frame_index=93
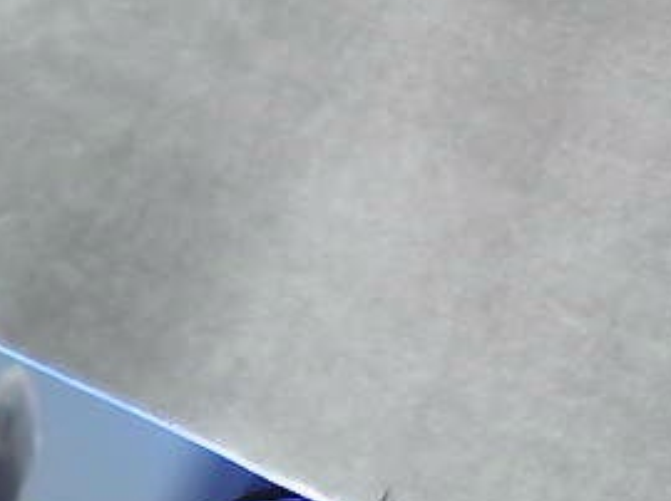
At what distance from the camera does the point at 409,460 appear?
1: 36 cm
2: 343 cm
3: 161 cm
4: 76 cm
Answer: 1
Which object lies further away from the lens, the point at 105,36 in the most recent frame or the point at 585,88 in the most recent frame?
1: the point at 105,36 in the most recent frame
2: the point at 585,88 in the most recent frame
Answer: 1
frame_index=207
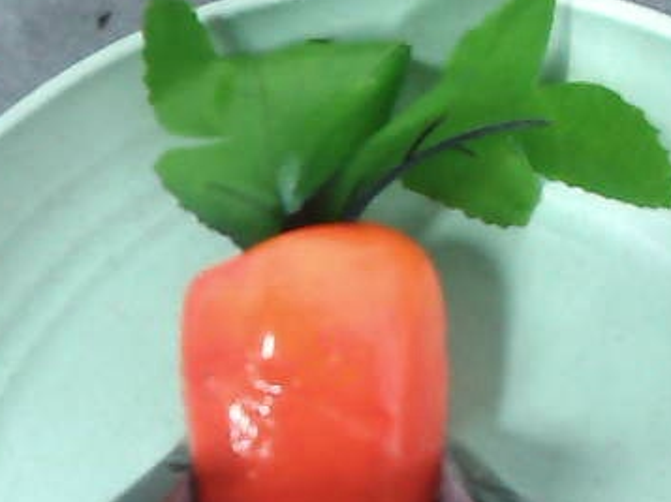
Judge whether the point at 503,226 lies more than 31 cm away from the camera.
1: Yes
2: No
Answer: 2
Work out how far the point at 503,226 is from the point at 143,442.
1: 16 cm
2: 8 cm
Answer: 2
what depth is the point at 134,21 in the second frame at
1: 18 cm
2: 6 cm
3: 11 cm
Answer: 1
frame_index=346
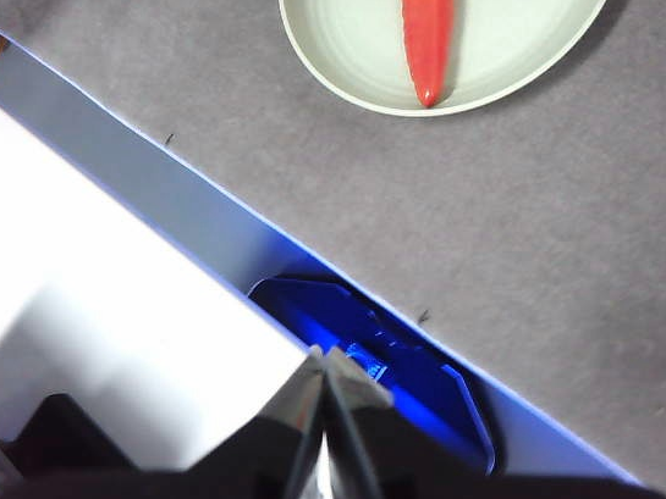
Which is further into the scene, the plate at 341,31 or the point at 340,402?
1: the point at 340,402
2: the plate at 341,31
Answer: 2
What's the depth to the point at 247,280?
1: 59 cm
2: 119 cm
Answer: 2
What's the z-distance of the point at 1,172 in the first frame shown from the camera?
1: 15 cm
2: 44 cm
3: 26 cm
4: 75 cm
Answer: 2
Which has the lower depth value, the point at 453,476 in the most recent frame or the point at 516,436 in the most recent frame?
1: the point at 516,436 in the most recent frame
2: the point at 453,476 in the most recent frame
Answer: 2
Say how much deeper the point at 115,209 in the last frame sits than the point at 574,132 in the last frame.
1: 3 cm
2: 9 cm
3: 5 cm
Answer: 2
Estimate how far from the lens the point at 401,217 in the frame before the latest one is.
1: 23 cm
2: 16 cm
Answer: 2
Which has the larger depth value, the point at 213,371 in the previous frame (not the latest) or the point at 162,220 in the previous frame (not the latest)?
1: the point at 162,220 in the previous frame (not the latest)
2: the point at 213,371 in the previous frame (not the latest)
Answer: 1
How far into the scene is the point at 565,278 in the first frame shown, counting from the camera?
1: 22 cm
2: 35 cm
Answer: 2
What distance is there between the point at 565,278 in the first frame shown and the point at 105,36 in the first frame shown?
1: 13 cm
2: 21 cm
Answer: 2
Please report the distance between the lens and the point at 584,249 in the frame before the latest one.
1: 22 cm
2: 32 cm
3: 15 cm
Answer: 3
